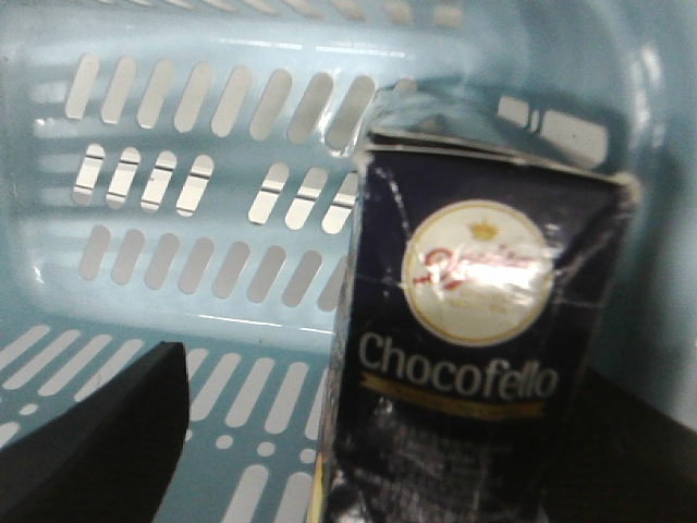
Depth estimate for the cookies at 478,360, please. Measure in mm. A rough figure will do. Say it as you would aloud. eighty millimetres
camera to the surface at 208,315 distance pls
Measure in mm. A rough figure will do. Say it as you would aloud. two hundred sixty-nine millimetres
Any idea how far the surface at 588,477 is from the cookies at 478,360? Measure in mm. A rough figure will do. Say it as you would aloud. thirty millimetres
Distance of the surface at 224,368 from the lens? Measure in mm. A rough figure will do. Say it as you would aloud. two hundred fifty-one millimetres
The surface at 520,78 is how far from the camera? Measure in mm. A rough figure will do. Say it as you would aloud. one hundred ninety-six millimetres
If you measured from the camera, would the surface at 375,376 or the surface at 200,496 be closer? the surface at 375,376
